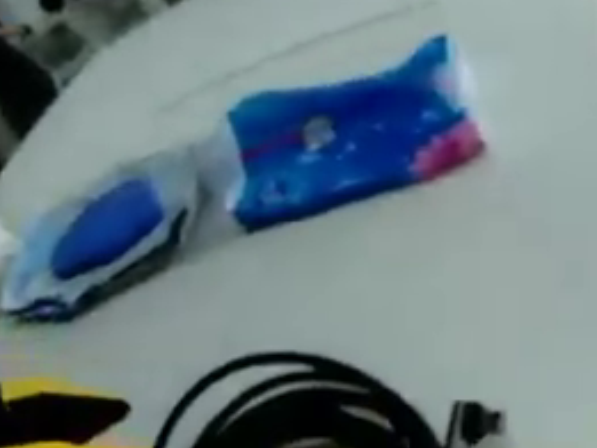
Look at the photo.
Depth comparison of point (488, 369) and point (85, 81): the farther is point (85, 81).
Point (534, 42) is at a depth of 269 mm.
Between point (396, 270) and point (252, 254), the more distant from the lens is point (252, 254).
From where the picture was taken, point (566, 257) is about 158 mm away.
